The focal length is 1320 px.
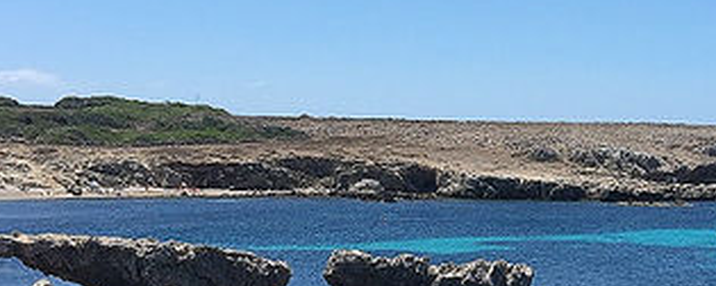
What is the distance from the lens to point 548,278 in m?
65.3

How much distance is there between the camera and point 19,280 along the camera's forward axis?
62583 millimetres

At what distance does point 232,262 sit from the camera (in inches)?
1785

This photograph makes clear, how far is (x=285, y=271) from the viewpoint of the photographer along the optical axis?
46077 mm

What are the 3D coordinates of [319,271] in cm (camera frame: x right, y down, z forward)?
(-193, 650, 6725)

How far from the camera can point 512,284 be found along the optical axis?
154 feet

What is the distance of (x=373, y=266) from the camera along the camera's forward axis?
4746 centimetres

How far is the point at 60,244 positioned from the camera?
4562cm

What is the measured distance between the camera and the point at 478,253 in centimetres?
7900

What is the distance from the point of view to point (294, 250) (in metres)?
79.7
